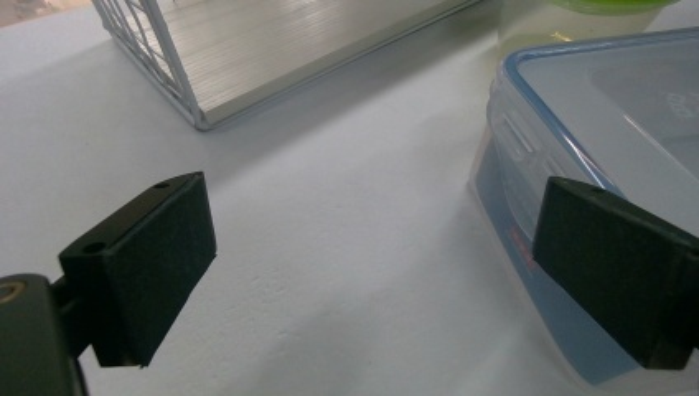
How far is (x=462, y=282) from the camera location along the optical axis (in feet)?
0.498

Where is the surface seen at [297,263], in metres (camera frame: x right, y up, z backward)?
(-0.023, -0.029, -0.158)

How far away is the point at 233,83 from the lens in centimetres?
21.8

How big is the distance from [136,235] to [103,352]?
0.87 inches

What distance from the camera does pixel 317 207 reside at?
0.583 feet

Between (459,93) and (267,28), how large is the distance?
145 millimetres

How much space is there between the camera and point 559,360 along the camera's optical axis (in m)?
0.132

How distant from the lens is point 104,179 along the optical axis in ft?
0.623

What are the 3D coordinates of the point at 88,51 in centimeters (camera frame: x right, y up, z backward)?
(-19.8, 11.1, -26.8)

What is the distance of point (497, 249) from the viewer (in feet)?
0.531

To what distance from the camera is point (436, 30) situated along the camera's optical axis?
0.943 ft

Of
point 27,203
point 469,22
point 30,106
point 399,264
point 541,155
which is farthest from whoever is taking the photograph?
point 469,22

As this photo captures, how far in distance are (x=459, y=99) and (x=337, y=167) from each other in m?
0.098

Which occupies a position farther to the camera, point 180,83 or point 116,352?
point 180,83

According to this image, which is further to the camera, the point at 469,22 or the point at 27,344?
the point at 469,22

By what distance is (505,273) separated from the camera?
15.5cm

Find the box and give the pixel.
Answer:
(609, 116)

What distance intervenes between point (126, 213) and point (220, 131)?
0.148 metres
